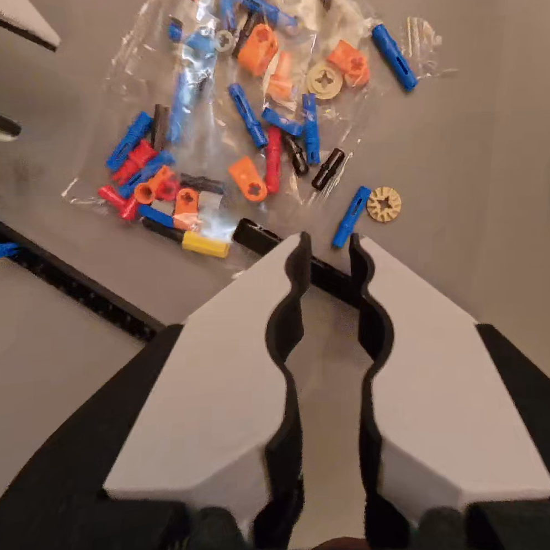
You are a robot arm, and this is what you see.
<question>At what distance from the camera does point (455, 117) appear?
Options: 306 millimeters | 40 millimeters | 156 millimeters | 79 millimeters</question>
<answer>156 millimeters</answer>
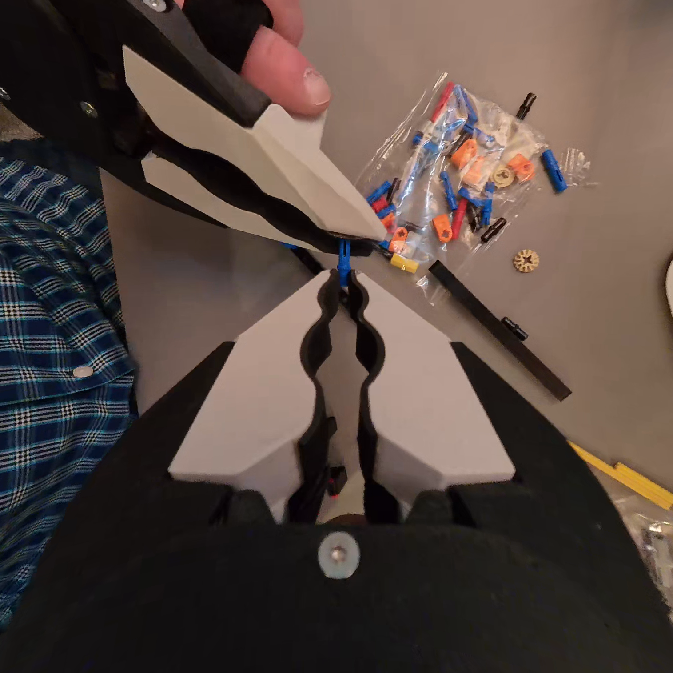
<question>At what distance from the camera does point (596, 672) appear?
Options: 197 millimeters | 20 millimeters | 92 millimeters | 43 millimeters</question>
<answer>43 millimeters</answer>
